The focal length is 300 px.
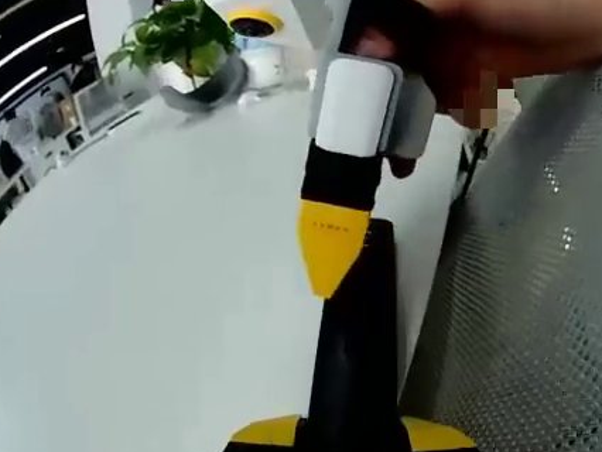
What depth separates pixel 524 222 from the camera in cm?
12.4

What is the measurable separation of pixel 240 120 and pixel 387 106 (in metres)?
0.401

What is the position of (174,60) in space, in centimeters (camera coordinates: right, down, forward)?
(-27.8, -35.2, 52.0)

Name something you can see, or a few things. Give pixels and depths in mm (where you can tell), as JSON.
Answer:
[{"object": "black remote control", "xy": [355, 343], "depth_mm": 119}, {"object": "white table", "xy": [129, 301], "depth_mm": 196}, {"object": "potted plant", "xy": [178, 40]}]

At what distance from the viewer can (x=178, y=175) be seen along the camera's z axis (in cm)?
33.6

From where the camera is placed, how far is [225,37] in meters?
0.513

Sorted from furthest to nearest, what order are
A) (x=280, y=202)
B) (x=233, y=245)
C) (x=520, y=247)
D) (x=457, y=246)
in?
1. (x=280, y=202)
2. (x=233, y=245)
3. (x=457, y=246)
4. (x=520, y=247)

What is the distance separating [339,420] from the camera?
3.54 inches

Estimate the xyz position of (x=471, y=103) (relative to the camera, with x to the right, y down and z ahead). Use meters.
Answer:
(0.068, -0.055, 0.104)

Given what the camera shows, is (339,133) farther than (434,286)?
No

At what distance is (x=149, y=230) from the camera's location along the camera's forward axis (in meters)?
0.260

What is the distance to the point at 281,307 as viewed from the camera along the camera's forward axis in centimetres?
16.7

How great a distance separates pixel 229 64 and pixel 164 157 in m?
0.275

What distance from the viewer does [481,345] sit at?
0.388 ft

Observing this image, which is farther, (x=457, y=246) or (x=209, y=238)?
(x=209, y=238)

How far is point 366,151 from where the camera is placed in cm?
8.8

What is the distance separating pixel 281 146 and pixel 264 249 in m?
0.167

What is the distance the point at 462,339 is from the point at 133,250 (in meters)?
0.267
